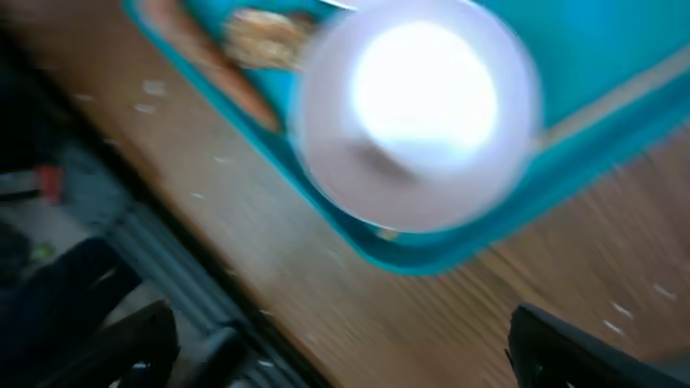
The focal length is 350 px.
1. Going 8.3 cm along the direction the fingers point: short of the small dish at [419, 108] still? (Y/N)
Y
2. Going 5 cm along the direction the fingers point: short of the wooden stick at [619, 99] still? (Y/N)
Y
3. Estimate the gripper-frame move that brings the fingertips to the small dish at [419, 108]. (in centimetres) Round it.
You'd move 5 cm right, 3 cm up and 14 cm forward.
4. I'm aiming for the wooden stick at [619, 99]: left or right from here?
Should be right.
